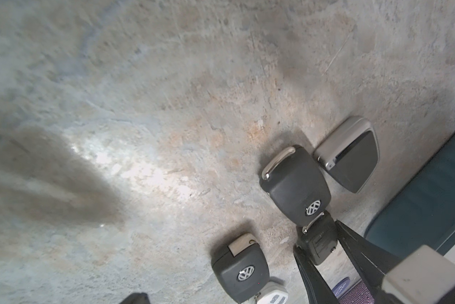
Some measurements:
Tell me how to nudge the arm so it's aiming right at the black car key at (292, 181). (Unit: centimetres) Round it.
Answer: right by 2 centimeters / up by 2 centimeters
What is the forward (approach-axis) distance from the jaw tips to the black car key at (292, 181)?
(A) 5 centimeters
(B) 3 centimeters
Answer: A
